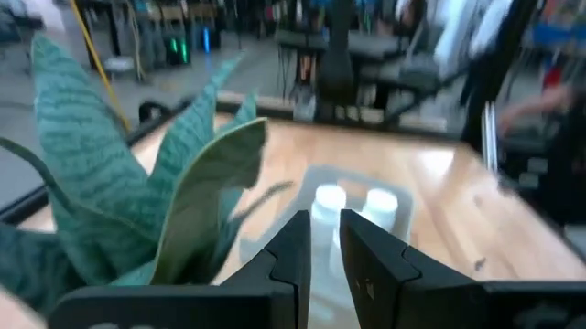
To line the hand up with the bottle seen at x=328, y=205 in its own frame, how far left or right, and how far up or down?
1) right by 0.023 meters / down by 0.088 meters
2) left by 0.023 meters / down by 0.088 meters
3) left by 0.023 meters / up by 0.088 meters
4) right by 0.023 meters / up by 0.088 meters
1
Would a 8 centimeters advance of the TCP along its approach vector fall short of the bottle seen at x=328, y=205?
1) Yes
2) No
1
